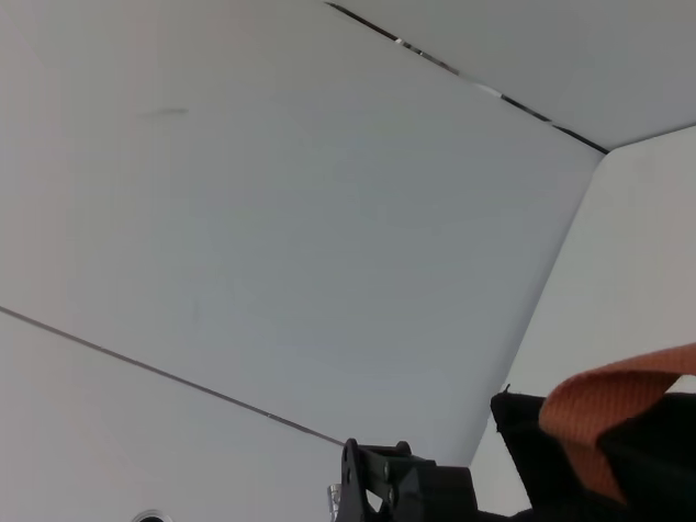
Tell me the distance from the viewpoint to the point at x=612, y=349.
=> 55.4 cm
How far into the scene is the point at x=382, y=79, counting from the camera?
=> 68.7 cm
Looking at this photo, what's the depth of the point at x=159, y=82?
=> 65.4 cm
Quick one: depth of the point at x=296, y=446?
=> 67.5 cm
Camera distance of the point at x=138, y=168?
=> 65.1 cm
From this vantage point, how far off is the point at x=348, y=16?
=> 68.4 cm
depth from camera for the point at x=370, y=410
=> 68.7 cm
